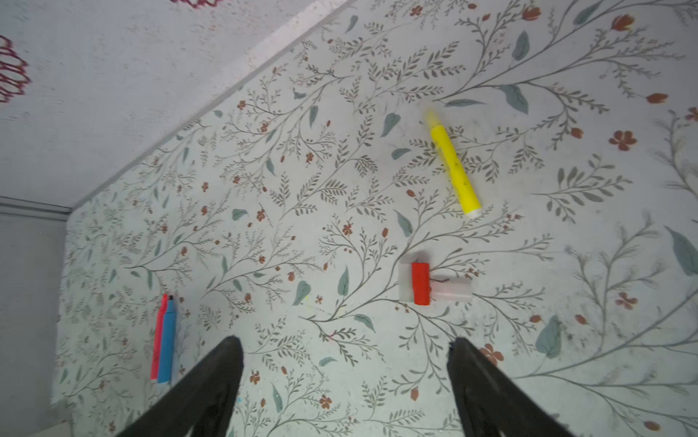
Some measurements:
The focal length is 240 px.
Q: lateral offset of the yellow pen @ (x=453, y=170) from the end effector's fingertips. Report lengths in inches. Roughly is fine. 4 in to the right
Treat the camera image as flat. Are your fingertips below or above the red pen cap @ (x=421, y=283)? below
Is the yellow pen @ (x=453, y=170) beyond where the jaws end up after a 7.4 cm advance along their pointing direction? yes
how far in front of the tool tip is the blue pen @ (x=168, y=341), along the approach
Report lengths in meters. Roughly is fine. approx. 0.20 m
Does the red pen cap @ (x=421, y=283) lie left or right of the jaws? right
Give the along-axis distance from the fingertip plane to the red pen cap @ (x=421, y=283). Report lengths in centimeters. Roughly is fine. approx. 12 cm
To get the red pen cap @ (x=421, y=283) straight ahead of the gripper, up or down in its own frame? down
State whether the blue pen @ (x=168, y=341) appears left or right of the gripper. left
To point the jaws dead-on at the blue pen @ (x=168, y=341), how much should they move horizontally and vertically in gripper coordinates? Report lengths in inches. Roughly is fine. 11 in to the left, 10 in down
